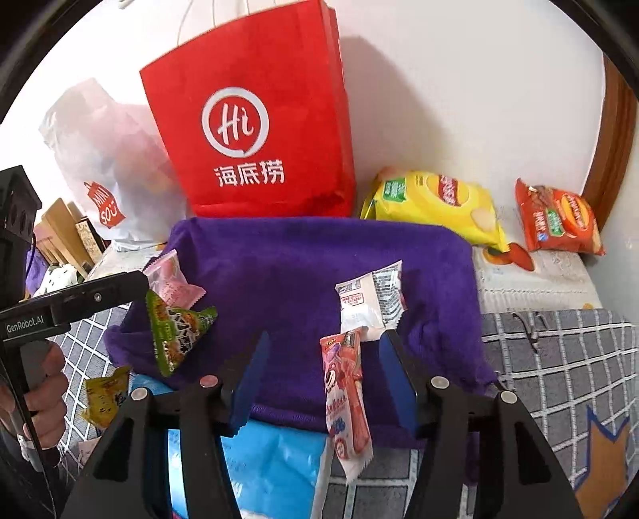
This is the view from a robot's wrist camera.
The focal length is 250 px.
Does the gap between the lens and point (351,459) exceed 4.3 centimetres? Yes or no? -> yes
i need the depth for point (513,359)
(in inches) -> 6.3 inches from the camera.
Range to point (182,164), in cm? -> I'd say 26.4 centimetres.
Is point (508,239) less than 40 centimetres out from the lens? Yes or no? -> yes
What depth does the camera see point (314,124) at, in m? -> It's roughly 0.207 metres from the lens.
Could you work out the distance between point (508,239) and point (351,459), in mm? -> approx 337 millimetres
